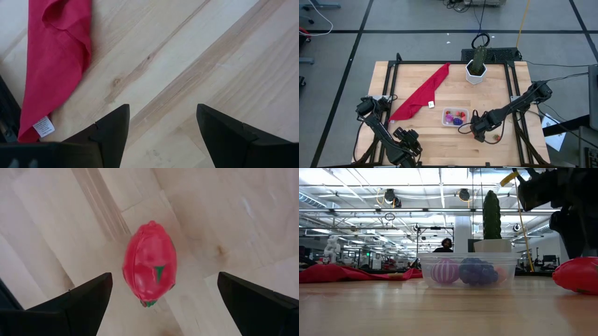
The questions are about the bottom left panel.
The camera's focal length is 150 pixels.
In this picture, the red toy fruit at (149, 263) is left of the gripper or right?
left

